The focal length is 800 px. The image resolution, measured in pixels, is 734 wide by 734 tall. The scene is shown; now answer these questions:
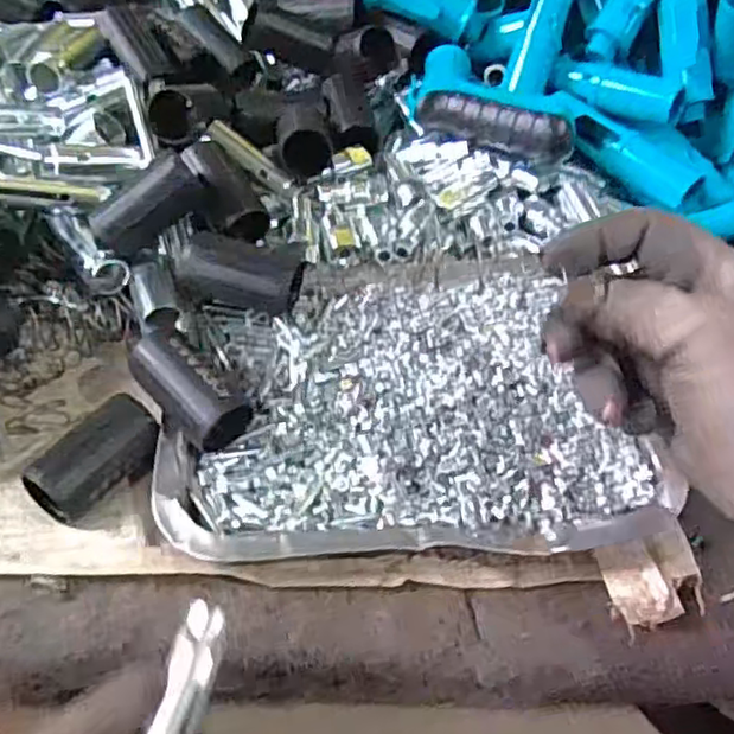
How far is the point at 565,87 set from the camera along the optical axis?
57.1 centimetres

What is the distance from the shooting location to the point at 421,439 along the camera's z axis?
400 mm

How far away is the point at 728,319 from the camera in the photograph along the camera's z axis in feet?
0.942

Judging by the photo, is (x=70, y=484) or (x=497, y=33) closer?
(x=70, y=484)

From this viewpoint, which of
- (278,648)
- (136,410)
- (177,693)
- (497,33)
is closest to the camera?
(177,693)

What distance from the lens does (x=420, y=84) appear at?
56.0cm

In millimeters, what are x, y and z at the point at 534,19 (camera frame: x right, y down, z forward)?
(116, -242, 558)

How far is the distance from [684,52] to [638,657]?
40.5cm

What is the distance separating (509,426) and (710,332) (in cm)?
13.4

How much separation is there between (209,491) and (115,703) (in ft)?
0.393

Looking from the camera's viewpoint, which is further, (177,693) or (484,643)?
(484,643)

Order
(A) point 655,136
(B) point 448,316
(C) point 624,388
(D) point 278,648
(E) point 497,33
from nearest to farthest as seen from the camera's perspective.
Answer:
(C) point 624,388 → (D) point 278,648 → (B) point 448,316 → (A) point 655,136 → (E) point 497,33

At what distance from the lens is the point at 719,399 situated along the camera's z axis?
28.2cm

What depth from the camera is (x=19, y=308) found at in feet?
1.415

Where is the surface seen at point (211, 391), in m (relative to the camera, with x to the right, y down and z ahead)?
(-0.074, 0.012, 0.379)

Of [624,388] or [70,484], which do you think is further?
[70,484]

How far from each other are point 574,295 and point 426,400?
0.362 feet

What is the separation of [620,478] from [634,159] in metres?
0.245

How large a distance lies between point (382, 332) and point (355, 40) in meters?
0.241

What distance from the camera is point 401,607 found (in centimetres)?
37.1

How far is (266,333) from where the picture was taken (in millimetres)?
448

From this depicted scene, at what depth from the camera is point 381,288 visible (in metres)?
0.469

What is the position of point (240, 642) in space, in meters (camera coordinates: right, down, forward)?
(-0.056, 0.121, 0.355)
